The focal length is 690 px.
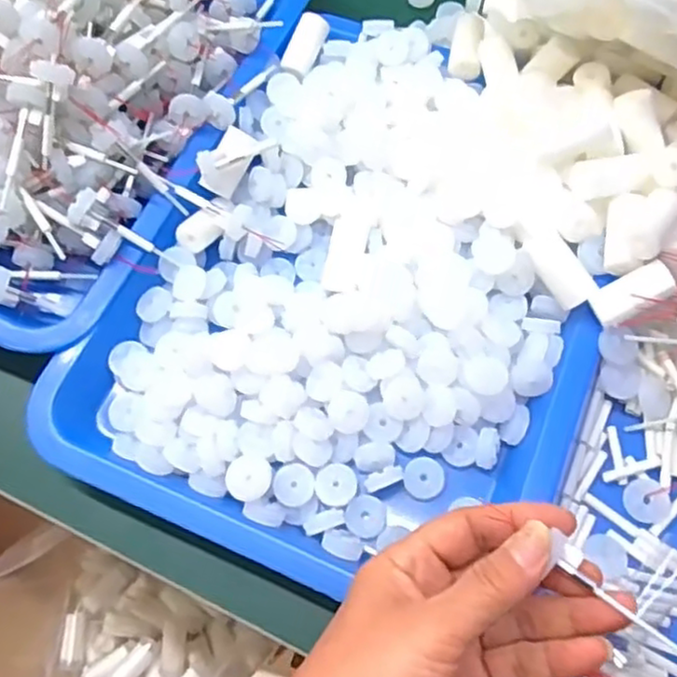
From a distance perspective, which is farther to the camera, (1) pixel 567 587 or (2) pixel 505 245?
(2) pixel 505 245

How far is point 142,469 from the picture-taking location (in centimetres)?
35.0

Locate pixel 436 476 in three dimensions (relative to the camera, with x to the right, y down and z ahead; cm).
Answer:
(5.1, 7.0, 35.4)

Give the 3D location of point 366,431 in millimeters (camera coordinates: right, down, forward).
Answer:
(15, 47, 355)

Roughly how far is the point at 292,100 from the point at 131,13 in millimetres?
104

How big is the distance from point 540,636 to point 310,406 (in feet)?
0.493

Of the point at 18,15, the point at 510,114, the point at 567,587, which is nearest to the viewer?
the point at 567,587

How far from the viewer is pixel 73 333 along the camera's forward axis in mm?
375

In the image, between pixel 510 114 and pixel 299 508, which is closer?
pixel 299 508

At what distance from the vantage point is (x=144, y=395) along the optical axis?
0.366 m

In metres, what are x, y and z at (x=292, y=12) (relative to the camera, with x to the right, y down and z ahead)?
(-0.031, -0.218, 0.450)

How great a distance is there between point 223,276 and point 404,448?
143 mm

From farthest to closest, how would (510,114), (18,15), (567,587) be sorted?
1. (510,114)
2. (18,15)
3. (567,587)

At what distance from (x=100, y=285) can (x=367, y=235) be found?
150mm

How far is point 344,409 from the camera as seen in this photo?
13.83 inches

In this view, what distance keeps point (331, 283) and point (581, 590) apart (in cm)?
19.9

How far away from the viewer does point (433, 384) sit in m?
0.354

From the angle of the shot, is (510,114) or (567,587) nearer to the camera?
(567,587)

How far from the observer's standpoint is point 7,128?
1.178ft

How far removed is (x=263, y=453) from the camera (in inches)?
13.80

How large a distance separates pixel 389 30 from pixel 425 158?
0.332ft

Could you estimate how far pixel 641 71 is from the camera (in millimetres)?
391

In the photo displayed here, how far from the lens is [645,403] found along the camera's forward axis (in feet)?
1.171
